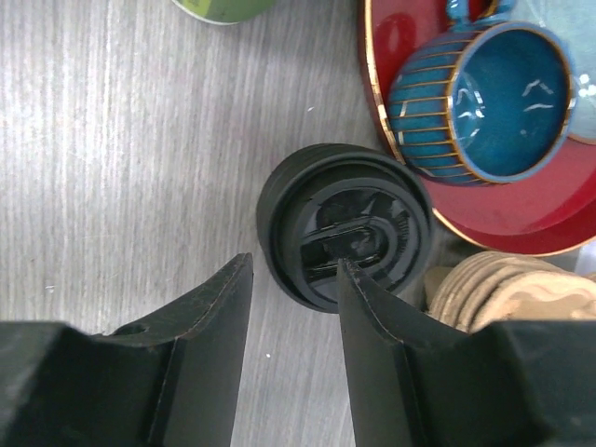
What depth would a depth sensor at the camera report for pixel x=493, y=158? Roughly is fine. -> 21 cm
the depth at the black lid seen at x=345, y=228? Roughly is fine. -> 16 cm
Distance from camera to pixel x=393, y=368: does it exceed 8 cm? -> No
